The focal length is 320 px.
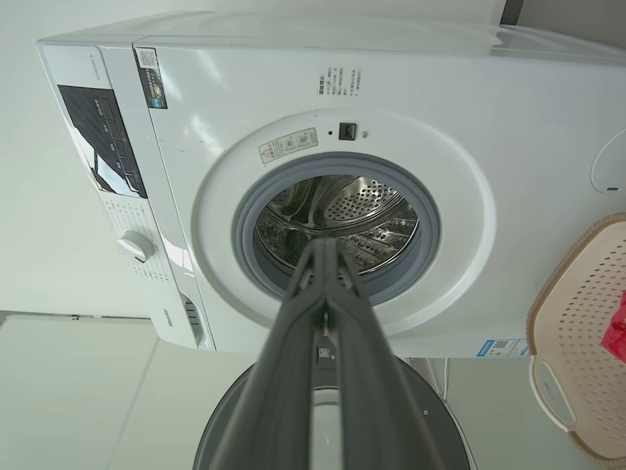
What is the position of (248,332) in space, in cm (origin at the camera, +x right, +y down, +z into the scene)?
(-13.5, 20.3, 67.8)

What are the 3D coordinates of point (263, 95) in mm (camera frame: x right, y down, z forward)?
(-58, -164, 376)

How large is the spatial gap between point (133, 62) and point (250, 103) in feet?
0.45

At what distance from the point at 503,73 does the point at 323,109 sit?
21.0cm

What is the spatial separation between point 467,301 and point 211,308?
0.49 meters

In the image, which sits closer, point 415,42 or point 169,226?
point 415,42

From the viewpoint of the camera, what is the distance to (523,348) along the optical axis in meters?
0.71

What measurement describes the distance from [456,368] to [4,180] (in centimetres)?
181.6

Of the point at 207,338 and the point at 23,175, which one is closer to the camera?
the point at 207,338

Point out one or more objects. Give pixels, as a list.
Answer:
- door (428,423)

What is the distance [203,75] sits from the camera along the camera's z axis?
1.199ft

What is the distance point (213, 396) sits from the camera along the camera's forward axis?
4.391 feet

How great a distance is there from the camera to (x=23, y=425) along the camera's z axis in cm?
126.0

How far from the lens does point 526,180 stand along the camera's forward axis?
1.442 ft

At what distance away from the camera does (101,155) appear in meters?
0.45

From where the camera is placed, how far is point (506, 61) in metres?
0.35

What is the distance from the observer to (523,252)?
524 mm

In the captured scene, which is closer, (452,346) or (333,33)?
(333,33)
